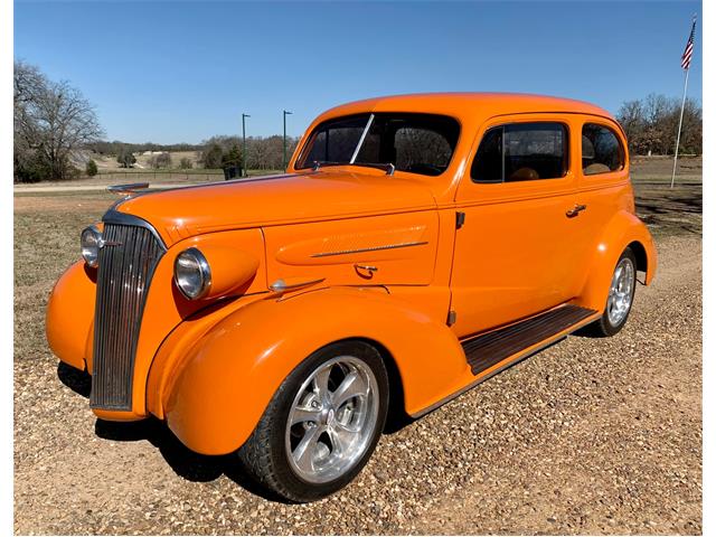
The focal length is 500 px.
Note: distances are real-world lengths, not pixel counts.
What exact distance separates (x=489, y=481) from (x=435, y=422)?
62 cm

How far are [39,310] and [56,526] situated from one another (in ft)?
11.5

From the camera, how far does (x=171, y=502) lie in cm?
249

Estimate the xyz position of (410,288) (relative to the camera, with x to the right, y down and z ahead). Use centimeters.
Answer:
(32, 12, 311)

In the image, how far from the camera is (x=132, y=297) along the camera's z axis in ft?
8.19

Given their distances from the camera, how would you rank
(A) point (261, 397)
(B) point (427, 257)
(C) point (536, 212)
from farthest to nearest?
(C) point (536, 212) > (B) point (427, 257) > (A) point (261, 397)

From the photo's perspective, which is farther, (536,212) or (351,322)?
(536,212)

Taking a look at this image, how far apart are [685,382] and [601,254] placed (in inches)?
47.2

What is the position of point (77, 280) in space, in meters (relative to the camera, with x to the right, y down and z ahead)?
(-1.82, 0.08, 3.25)

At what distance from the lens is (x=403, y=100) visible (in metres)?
3.73

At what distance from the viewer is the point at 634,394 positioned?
145 inches

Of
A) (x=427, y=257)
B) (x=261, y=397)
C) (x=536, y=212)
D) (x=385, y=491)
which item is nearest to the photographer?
(x=261, y=397)

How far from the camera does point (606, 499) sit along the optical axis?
2.55 metres

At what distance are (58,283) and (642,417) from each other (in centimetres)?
399

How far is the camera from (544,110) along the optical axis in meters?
3.89

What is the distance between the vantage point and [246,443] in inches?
91.4

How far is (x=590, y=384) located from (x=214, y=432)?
2934 millimetres

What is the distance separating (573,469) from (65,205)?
17.9 m

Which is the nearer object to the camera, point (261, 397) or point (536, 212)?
point (261, 397)

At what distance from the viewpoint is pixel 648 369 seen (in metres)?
4.09

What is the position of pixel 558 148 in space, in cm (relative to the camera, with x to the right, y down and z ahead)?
(164, -98, 407)

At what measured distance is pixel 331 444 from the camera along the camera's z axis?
265 centimetres

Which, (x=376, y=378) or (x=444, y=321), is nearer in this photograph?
(x=376, y=378)
